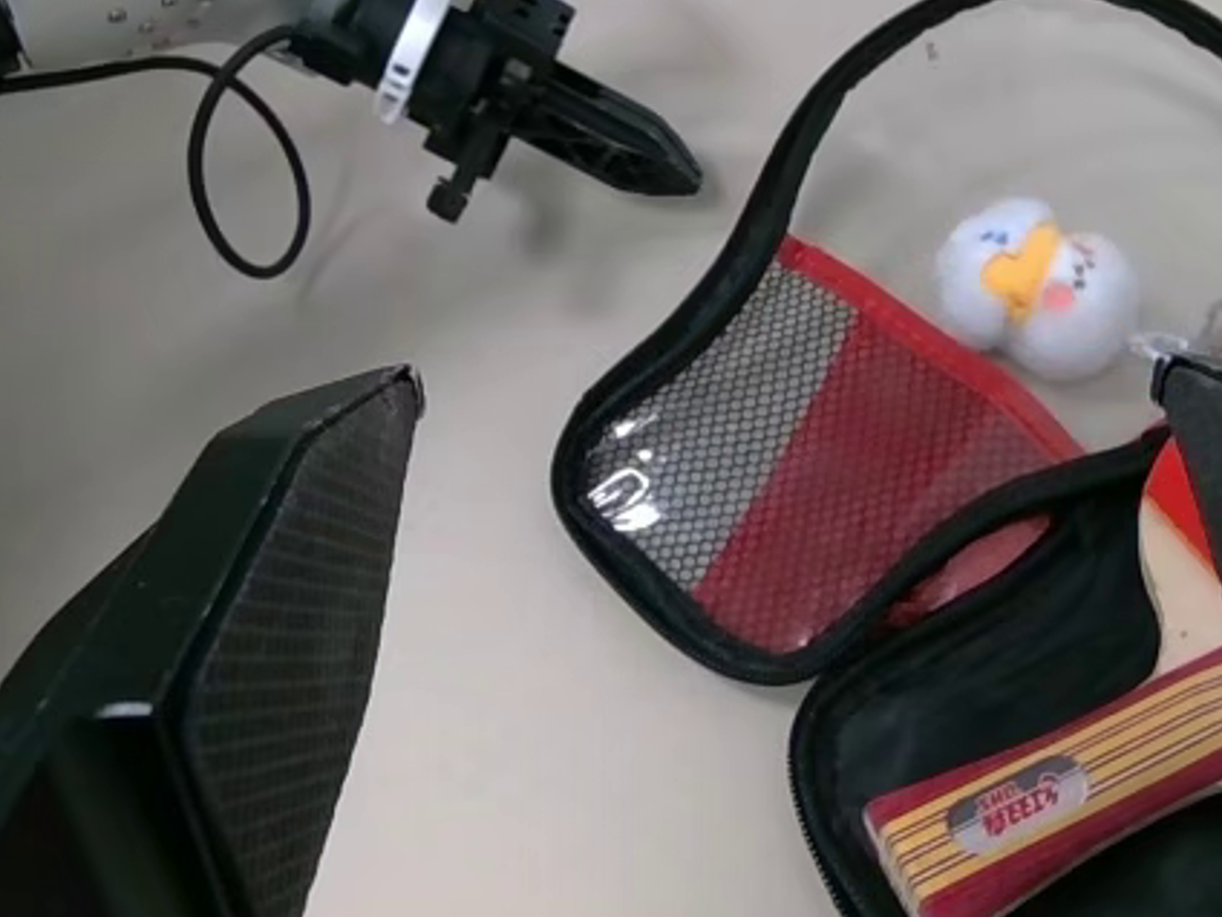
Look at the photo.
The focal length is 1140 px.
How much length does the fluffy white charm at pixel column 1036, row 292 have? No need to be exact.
59 millimetres
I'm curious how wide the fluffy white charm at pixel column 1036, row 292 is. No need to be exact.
39 millimetres
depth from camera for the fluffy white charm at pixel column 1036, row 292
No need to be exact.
335 millimetres
